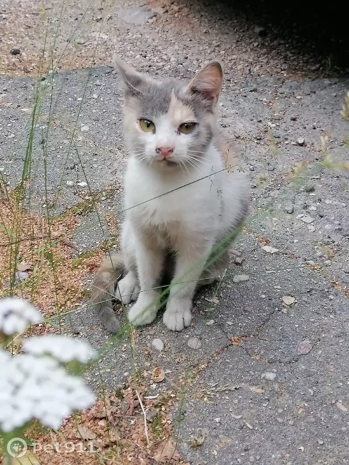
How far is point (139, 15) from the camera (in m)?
1.110
